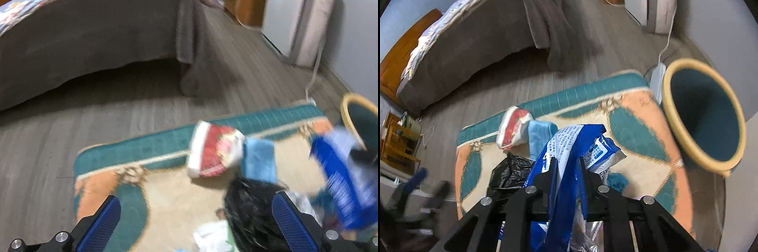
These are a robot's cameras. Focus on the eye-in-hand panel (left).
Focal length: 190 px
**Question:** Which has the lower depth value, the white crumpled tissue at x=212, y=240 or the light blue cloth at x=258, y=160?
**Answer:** the white crumpled tissue

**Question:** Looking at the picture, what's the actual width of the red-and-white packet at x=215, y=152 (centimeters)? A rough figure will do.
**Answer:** 8cm

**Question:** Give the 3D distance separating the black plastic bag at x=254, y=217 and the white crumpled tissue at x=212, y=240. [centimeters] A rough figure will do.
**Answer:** 8cm

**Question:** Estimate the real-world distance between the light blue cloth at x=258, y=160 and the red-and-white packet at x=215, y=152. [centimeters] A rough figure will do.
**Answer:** 6cm

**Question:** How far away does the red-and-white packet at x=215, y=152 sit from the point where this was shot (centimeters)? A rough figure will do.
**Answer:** 27cm

